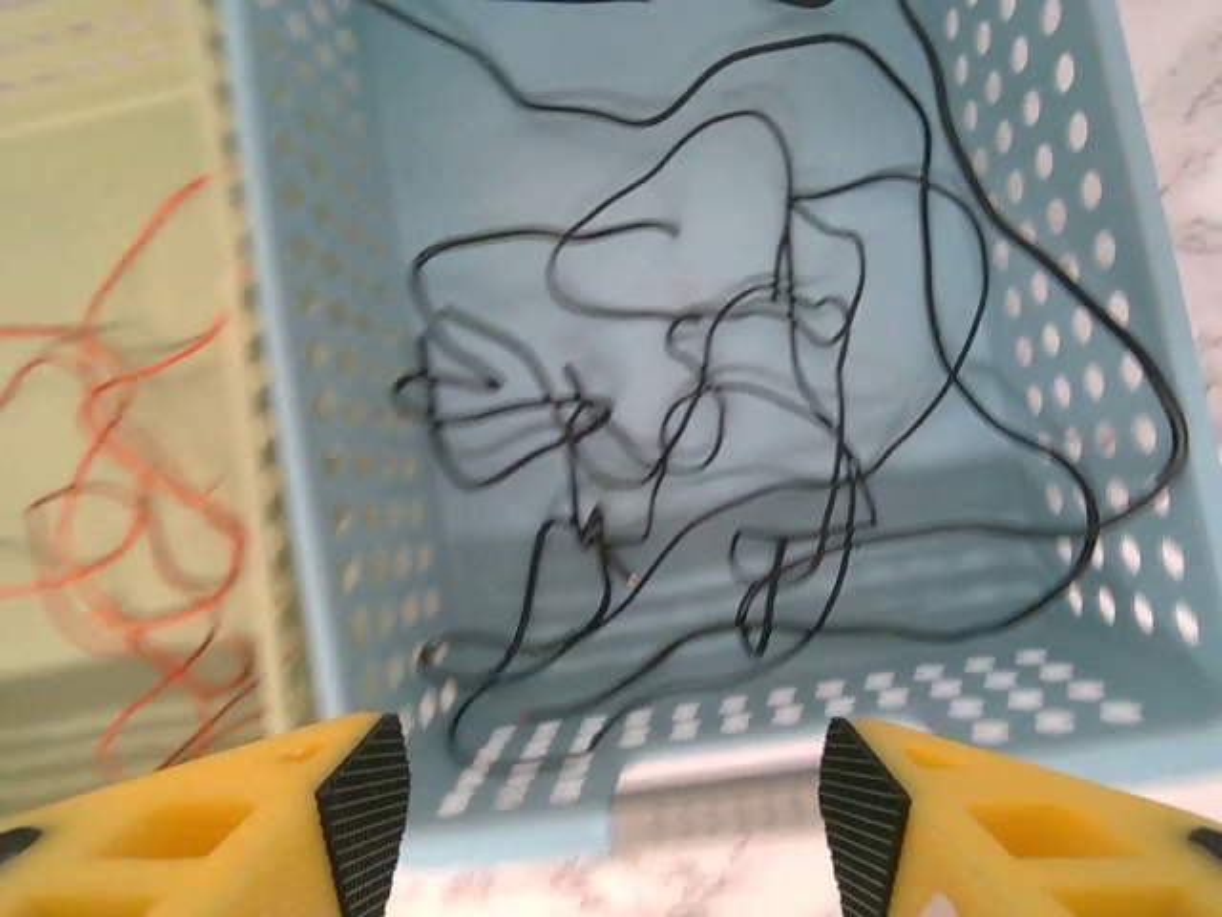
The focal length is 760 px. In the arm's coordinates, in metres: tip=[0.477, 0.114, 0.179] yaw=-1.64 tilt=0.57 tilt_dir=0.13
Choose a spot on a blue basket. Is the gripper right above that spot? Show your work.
Blue basket: pixel (384, 148)
Spot straight below the gripper: (676, 618)
Offset right in the image ≈ -0.104 m
Offset up in the image ≈ 0.167 m
Image right, in the arm's axes = (cos(yaw), sin(yaw)) = (cos(-1.64), sin(-1.64)) = (-0.069, -0.998)
Image up, in the arm's axes = (-sin(yaw), cos(yaw)) = (0.998, -0.069)
Move = offset right × image right + offset up × image up = -0.104 × (-0.069, -0.998) + 0.167 × (0.998, -0.069) = (0.174, 0.092) m
New position = tip + move = (0.477, 0.114) + (0.174, 0.092) = (0.651, 0.206) m
Length of the move = √(0.174² + 0.092²) = 0.197 m
Lined up (within 0.02 m)? 0.197 ≥ 0.02, so no
